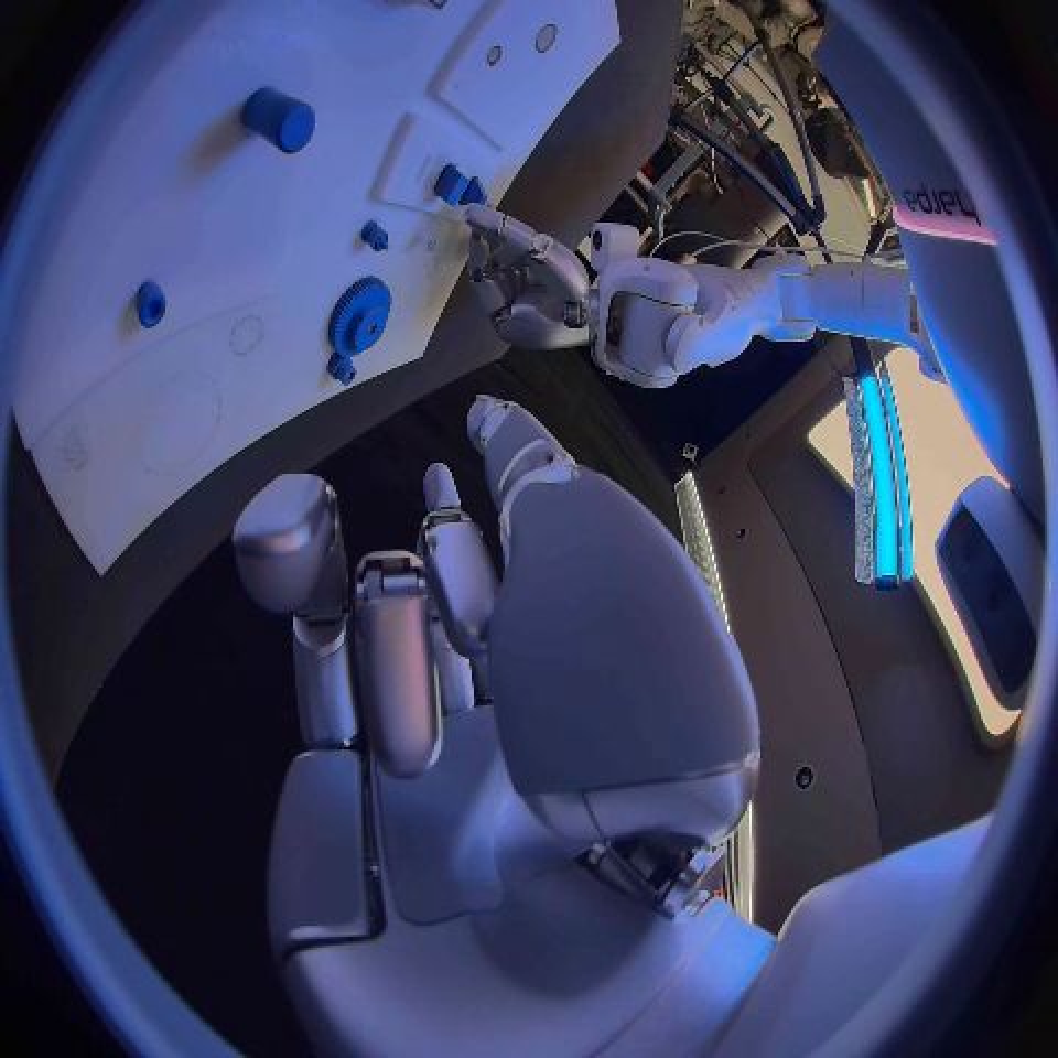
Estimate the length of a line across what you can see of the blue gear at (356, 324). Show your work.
Physical span ≈ 5.8 cm
Opposite edges: (342, 353), (378, 280)
Span in the image = √((378 − 342)² + (353 − 280)²) = 81 px
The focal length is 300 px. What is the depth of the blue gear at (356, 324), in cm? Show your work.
Depth = focal length × physical span ÷ span in the image = 300 × 5.8 ÷ 81 = 21.5 cm
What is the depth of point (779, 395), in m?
2.105
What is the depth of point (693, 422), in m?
2.714
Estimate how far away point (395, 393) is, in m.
0.415
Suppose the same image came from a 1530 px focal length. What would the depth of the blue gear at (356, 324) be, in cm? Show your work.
Depth = focal length × physical span ÷ span in the image = 1530 × 5.8 ÷ 81 = 109.6 cm
